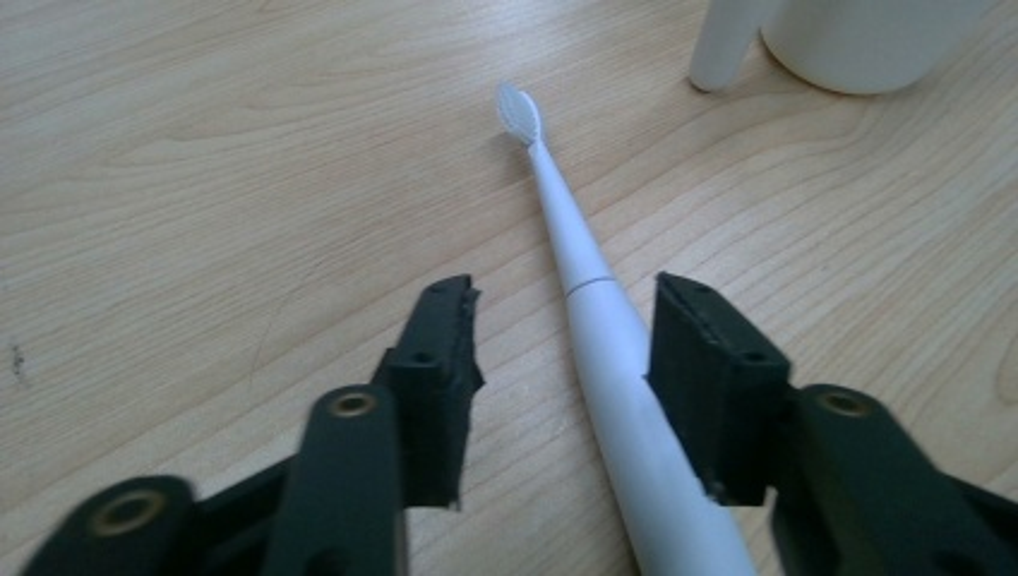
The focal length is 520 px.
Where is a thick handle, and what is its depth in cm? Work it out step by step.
Position in the image: (711, 61)
Endpoints: (703, 29), (746, 50)
Span in the image = √((746 - 703)² + (50 - 29)²) = 48 px
Actual span ≈ 1.7 cm
Distance = focal length × actual span / span in the image = 520 × 1.7 / 48 = 18.4 cm
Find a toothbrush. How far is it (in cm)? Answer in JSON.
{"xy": [683, 531], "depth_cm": 10.8}
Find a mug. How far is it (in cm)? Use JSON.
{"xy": [860, 46], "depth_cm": 18.7}
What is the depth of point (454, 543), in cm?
13.3
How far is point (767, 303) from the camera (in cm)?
16.4
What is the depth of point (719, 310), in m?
0.084
